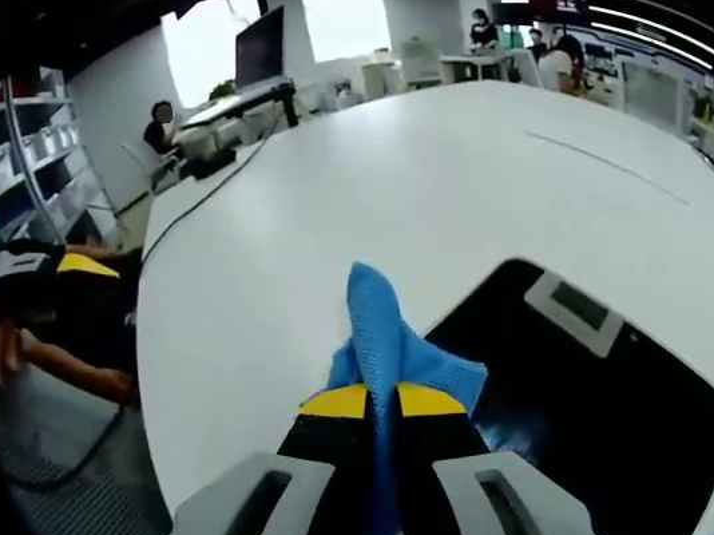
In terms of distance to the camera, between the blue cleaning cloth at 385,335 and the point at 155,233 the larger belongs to the point at 155,233.
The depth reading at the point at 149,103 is 297 cm.
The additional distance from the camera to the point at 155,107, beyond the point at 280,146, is 160 cm.
